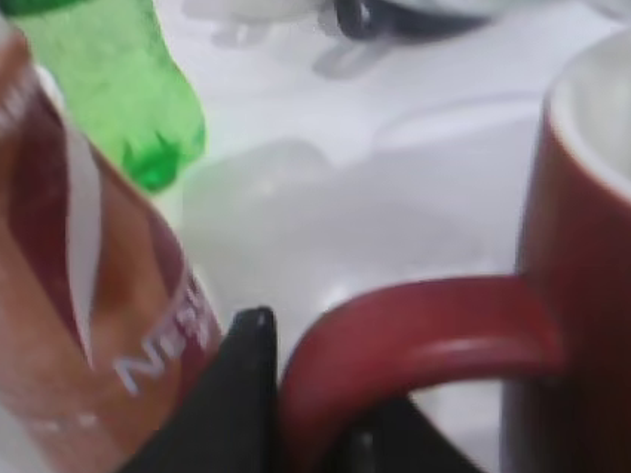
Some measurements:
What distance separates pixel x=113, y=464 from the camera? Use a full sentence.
The camera is separated from pixel x=113, y=464 by 179 mm.
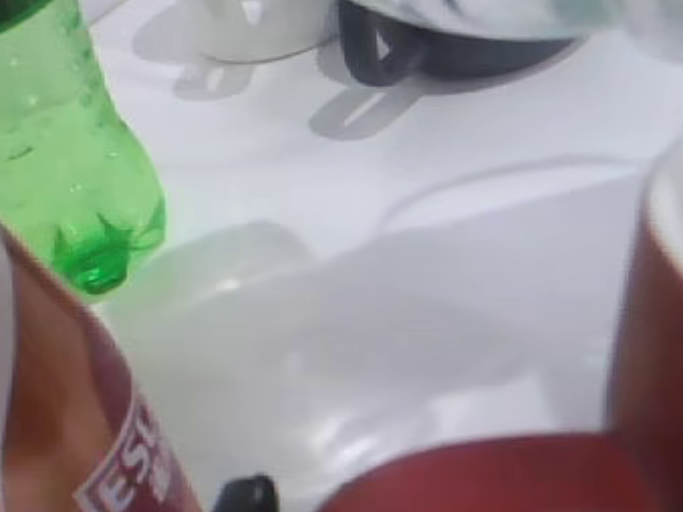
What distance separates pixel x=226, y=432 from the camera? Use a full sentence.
The camera is separated from pixel x=226, y=432 by 257 mm.
